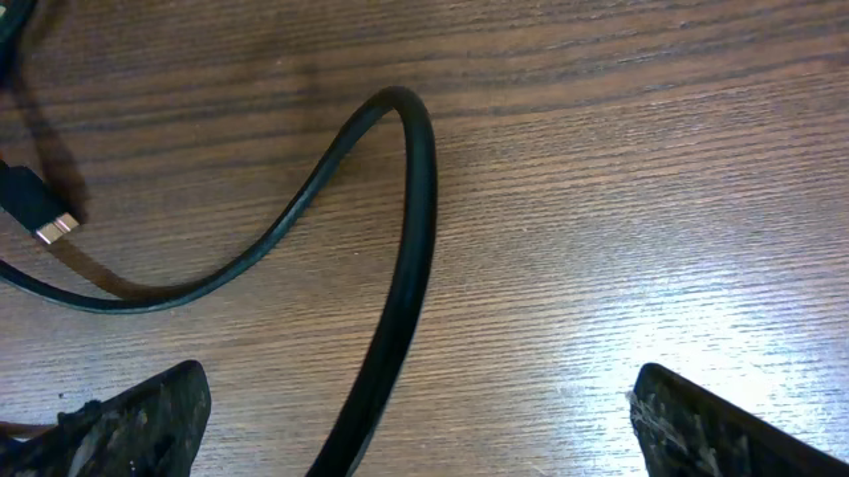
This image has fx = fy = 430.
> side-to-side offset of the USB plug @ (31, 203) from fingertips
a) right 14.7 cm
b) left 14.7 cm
b
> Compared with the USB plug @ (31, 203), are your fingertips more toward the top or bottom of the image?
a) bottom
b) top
a
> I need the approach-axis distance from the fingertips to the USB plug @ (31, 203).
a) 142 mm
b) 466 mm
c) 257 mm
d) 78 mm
d
